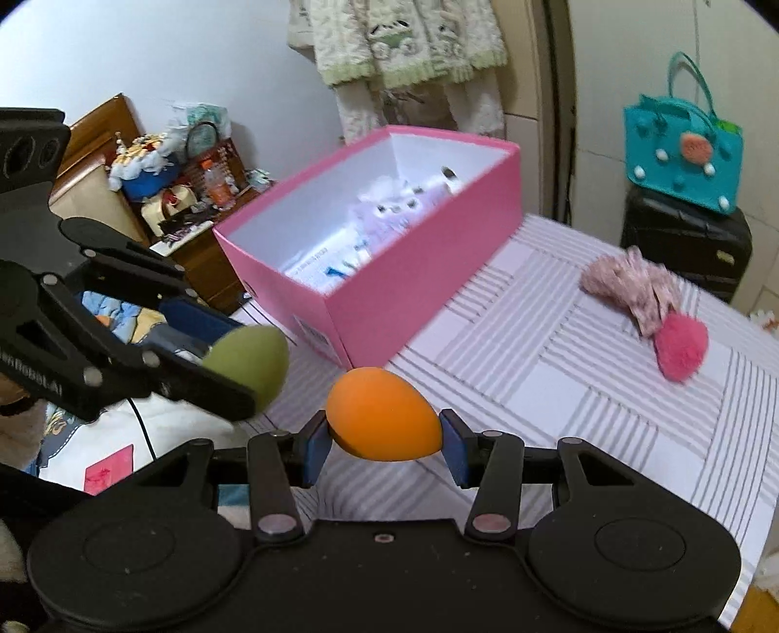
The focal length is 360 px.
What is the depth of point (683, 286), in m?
0.295
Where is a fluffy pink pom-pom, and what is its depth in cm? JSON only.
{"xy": [682, 337], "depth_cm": 22.6}
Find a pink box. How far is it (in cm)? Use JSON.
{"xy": [361, 324], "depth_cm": 26.8}
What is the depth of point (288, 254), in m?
0.427
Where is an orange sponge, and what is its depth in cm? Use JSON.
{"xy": [380, 418], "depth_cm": 13.9}
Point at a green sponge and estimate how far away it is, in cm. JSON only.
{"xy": [252, 354], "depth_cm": 15.4}
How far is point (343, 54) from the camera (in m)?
0.660
